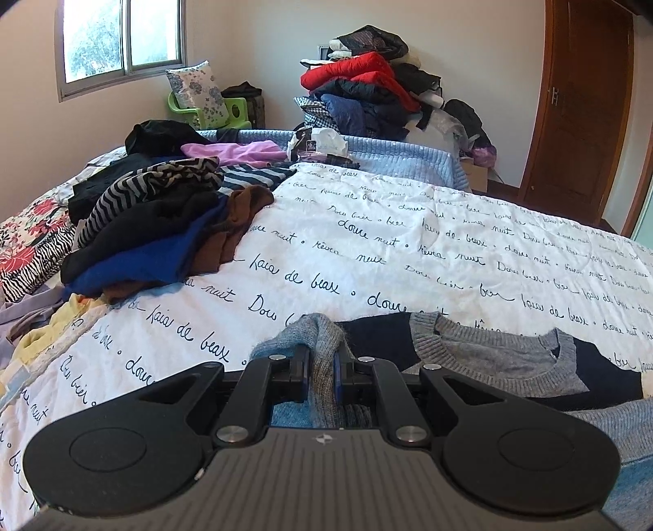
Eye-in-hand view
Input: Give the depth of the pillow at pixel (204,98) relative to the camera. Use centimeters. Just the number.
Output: 177.3
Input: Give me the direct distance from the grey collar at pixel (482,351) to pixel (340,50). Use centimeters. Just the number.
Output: 202.9
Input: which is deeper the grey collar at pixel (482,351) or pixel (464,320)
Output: pixel (464,320)
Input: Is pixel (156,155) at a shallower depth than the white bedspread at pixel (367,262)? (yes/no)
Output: No
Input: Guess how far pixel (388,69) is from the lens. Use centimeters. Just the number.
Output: 143.5
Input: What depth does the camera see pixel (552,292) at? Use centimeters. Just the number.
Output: 34.8
